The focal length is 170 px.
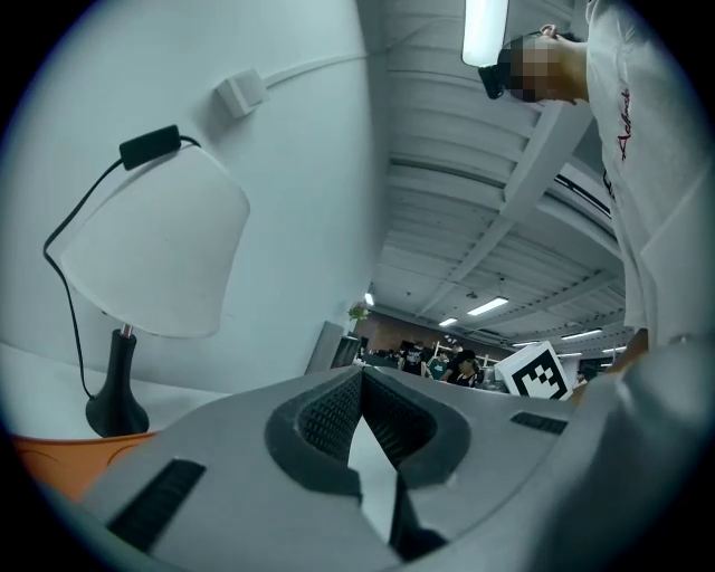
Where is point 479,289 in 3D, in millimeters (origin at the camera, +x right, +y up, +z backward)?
(2261, -126, -2803)

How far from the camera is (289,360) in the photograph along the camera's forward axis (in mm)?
741

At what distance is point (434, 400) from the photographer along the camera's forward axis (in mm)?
62

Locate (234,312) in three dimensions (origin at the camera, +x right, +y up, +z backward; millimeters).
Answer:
(-343, -79, -395)

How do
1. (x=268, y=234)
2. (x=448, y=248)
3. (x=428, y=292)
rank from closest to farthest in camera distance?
(x=268, y=234), (x=448, y=248), (x=428, y=292)

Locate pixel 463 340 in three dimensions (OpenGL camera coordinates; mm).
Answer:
(3104, -1719, -4495)

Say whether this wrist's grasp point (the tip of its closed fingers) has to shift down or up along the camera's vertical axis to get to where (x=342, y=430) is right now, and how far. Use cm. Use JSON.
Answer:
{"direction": "down", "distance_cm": 2.9}

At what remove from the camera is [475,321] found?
13.421ft

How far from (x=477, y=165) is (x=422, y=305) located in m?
3.948

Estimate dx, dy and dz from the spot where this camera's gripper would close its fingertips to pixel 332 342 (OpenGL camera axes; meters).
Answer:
(-0.176, -0.308, -0.880)

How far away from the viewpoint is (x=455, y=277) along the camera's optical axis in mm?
2695

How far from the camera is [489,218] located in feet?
5.087

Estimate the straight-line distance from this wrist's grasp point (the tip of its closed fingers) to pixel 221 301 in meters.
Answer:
0.201

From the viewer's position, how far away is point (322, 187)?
0.608 meters

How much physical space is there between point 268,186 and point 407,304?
16.275 feet

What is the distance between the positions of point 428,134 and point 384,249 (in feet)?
6.572

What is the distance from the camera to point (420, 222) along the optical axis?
6.853 ft

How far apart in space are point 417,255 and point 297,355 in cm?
249.6

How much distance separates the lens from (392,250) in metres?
2.902

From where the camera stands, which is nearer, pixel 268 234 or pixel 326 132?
pixel 268 234

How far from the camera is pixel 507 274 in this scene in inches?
88.33

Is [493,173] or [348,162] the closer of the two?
[348,162]

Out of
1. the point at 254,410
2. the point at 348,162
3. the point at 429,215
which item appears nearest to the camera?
the point at 254,410

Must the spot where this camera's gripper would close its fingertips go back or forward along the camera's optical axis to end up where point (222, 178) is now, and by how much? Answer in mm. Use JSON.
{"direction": "forward", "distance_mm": 23}

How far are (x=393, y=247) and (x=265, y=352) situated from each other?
2575 mm

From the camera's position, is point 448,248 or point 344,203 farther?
point 448,248

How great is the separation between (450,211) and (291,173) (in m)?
1.866
